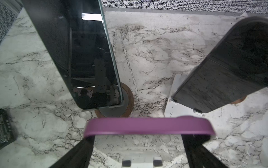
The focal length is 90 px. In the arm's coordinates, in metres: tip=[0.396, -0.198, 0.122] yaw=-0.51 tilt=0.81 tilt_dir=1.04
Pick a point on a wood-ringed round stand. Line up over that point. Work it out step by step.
Wood-ringed round stand: pixel (129, 100)
Where the gripper would land: (136, 130)
Gap right in the picture ≈ -0.015 m
Gap up in the picture ≈ 0.062 m
Picture right, in the arm's axes = (cos(yaw), sin(yaw)) = (cos(-0.51), sin(-0.51)) = (0.873, -0.488)
Picture up, in the arm's axes = (-sin(yaw), cos(yaw)) = (0.488, 0.873)
Move = gap right × picture right + gap up × picture up = -0.015 × (0.873, -0.488) + 0.062 × (0.488, 0.873) = (0.017, 0.061) m
Target = tip + move = (0.396, -0.198) + (0.017, 0.061) = (0.413, -0.137) m
Distance to move = √(0.017² + 0.061²) = 0.063 m
Already lined up (within 0.02 m)? 0.063 ≥ 0.02, so no
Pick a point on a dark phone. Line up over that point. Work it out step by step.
Dark phone: pixel (92, 58)
Where the gripper would land: (136, 130)
Gap right in the picture ≈ -0.053 m
Gap up in the picture ≈ 0.084 m
Picture right, in the arm's axes = (cos(yaw), sin(yaw)) = (cos(-0.51), sin(-0.51)) = (0.873, -0.488)
Picture up, in the arm's axes = (-sin(yaw), cos(yaw)) = (0.488, 0.873)
Move = gap right × picture right + gap up × picture up = -0.053 × (0.873, -0.488) + 0.084 × (0.488, 0.873) = (-0.005, 0.099) m
Target = tip + move = (0.396, -0.198) + (-0.005, 0.099) = (0.391, -0.099) m
Distance to move = √((-0.005)² + 0.099²) = 0.099 m
Already lined up (within 0.02 m)? 0.099 ≥ 0.02, so no
